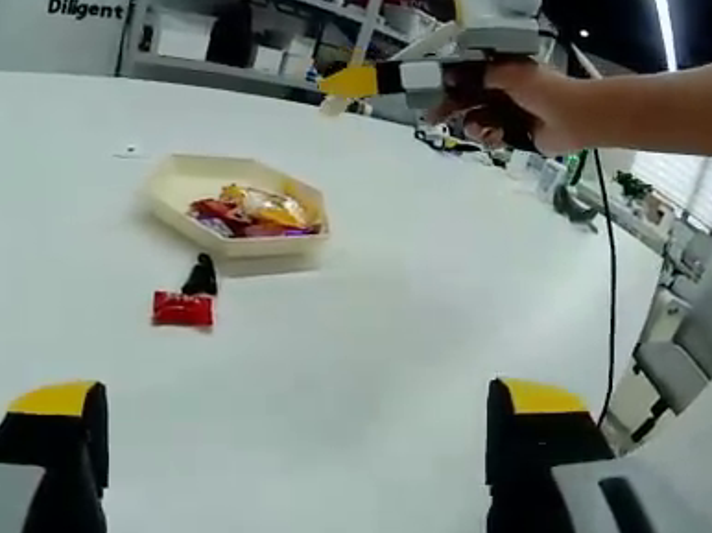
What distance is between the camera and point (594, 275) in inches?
28.73

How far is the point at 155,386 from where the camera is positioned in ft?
0.681

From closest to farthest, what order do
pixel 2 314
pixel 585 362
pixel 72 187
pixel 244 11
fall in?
1. pixel 2 314
2. pixel 72 187
3. pixel 585 362
4. pixel 244 11

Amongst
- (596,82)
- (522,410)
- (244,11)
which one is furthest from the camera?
(244,11)

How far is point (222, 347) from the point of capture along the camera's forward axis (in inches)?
10.16

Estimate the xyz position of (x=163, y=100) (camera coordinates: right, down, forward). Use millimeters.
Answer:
(-437, -377, 757)

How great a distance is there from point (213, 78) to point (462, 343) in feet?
8.818

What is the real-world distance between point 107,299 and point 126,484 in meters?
0.147

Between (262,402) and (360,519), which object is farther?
(262,402)

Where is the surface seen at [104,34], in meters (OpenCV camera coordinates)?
(-1.581, -1.467, 1.782)

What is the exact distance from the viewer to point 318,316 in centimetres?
32.9

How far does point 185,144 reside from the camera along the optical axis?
558 mm

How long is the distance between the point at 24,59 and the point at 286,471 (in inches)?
107.74

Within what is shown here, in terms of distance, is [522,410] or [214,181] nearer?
[522,410]

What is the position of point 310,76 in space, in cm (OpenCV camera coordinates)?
(-29.0, -132.3, 249.1)

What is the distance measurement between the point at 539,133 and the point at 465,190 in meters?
0.649

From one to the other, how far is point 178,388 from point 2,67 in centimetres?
267.1

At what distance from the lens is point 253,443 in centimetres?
20.5

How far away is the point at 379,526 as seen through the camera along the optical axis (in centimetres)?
18.5

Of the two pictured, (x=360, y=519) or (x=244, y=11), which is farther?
(x=244, y=11)

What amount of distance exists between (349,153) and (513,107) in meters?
0.570

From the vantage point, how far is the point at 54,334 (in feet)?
0.644

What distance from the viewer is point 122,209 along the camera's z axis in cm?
34.7
